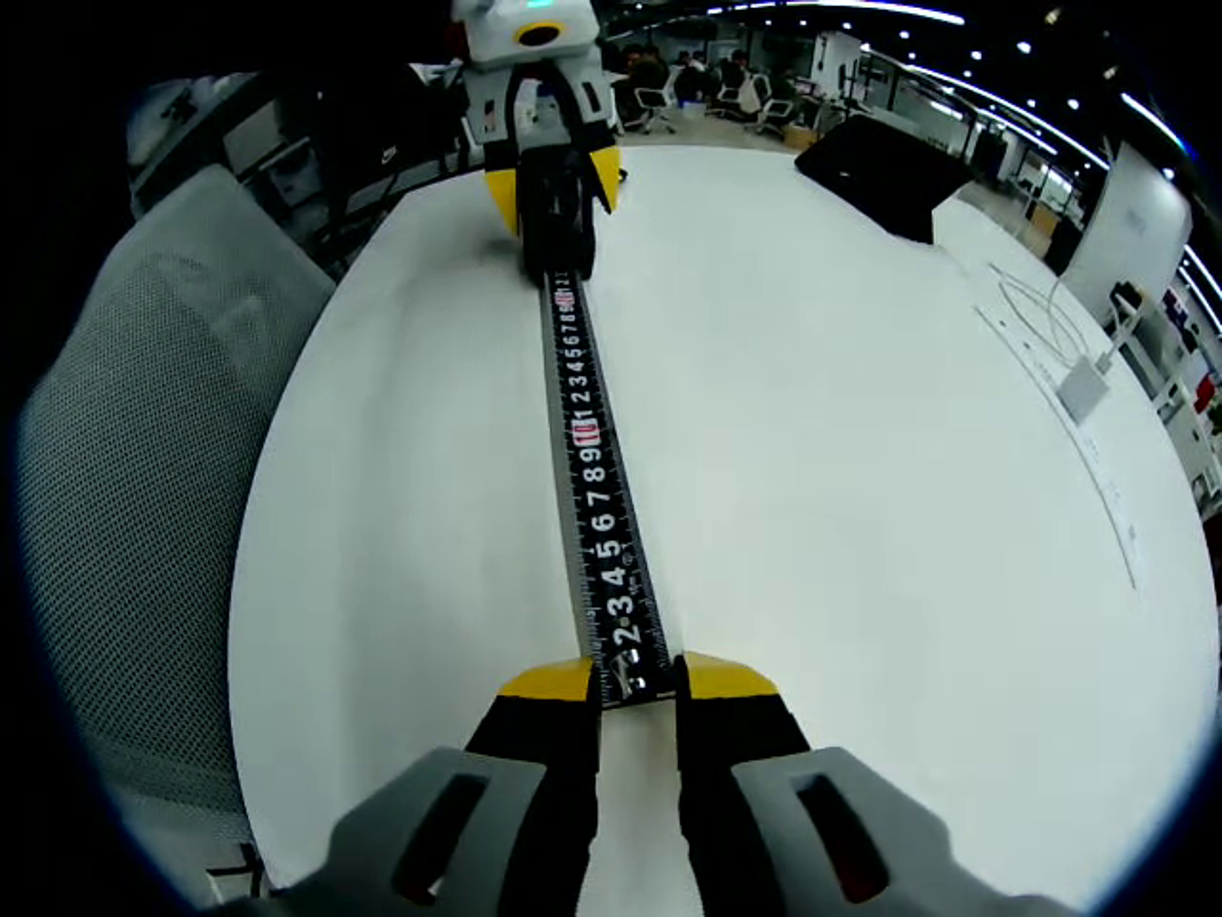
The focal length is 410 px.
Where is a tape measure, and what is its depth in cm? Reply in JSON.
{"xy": [608, 572], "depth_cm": 13.3}
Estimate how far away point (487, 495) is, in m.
0.161
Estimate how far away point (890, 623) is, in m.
0.126
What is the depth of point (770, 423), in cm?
17.8
